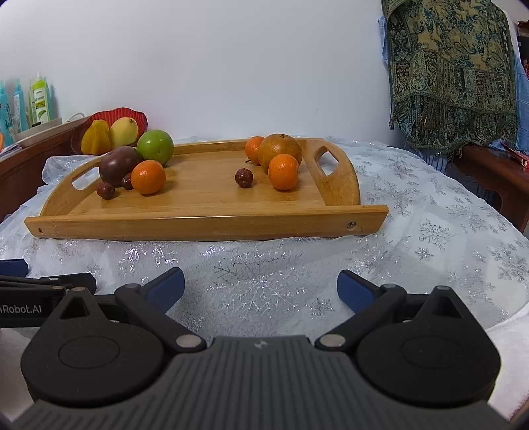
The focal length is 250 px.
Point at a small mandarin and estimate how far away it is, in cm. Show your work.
Position in the image: (283, 166)
Edge pixels: (282, 190), (284, 153)
Apparent span = sqrt((284 - 282)**2 + (190 - 153)**2) = 37 px
Real span ~ 3.7 cm
Distance = focal length * real span / apparent span = 250 * 3.7 / 37 = 25.0 cm
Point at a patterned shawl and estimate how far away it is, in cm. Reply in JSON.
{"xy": [430, 93], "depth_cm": 46.5}
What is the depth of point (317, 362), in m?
0.05
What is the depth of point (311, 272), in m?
0.17
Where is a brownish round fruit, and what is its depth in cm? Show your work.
Position in the image: (278, 144)
Edge pixels: (257, 157), (299, 145)
Apparent span = sqrt((299 - 257)**2 + (157 - 145)**2) = 44 px
Real span ~ 5.1 cm
Distance = focal length * real span / apparent span = 250 * 5.1 / 44 = 29.0 cm
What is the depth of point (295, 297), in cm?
14.8
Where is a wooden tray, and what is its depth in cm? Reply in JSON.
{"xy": [199, 172], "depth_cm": 32.1}
